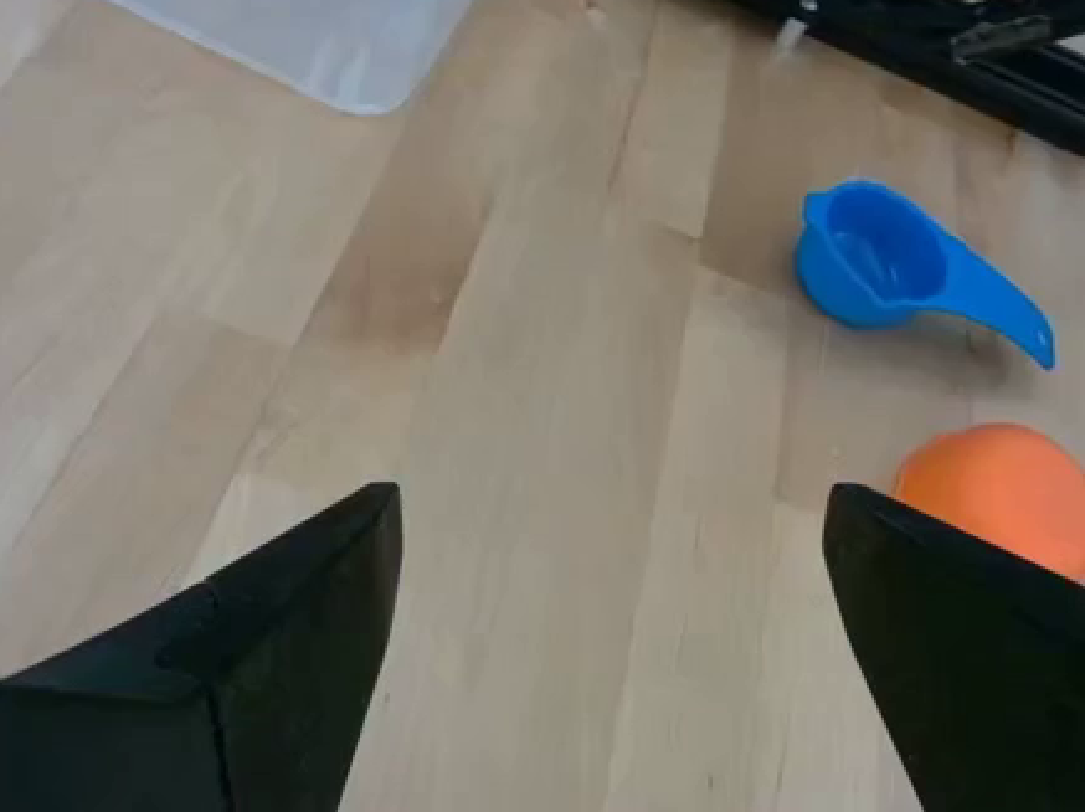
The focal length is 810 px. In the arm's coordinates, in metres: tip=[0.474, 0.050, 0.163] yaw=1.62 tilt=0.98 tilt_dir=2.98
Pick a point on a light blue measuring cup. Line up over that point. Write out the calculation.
Light blue measuring cup: at (885, 266)
Spot straight below the gripper: (408, 733)
Gap right in the image ≈ 0.193 m
Gap up in the image ≈ 0.201 m
Image right, in the arm's axes = (cos(yaw), sin(yaw)) = (cos(1.62), sin(1.62)) = (-0.049, 0.999)
Image up, in the arm's axes = (-sin(yaw), cos(yaw)) = (-0.999, -0.049)
Move = gap right * image right + gap up * image up = 0.193 * (-0.049, 0.999) + 0.201 * (-0.999, -0.049) = (-0.210, 0.183) m
New position = tip + move = (0.474, 0.050) + (-0.210, 0.183) = (0.264, 0.233) m
Length of the move = sqrt((-0.210)^2 + 0.183^2) = 0.279 m
Lined up already (within 0.02 m)? 0.279 >= 0.02, so no
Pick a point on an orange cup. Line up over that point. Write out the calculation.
Orange cup: at (989, 478)
Spot straight below the gripper: (408, 733)
Gap right in the image ≈ 0.202 m
Gap up in the image ≈ 0.091 m
Image right, in the arm's axes = (cos(yaw), sin(yaw)) = (cos(1.62), sin(1.62)) = (-0.049, 0.999)
Image up, in the arm's axes = (-sin(yaw), cos(yaw)) = (-0.999, -0.049)
Move = gap right * image right + gap up * image up = 0.202 * (-0.049, 0.999) + 0.091 * (-0.999, -0.049) = (-0.101, 0.197) m
New position = tip + move = (0.474, 0.050) + (-0.101, 0.197) = (0.373, 0.247) m
Length of the move = sqrt((-0.101)^2 + 0.197^2) = 0.221 m
Lined up already (within 0.02 m)? 0.221 >= 0.02, so no
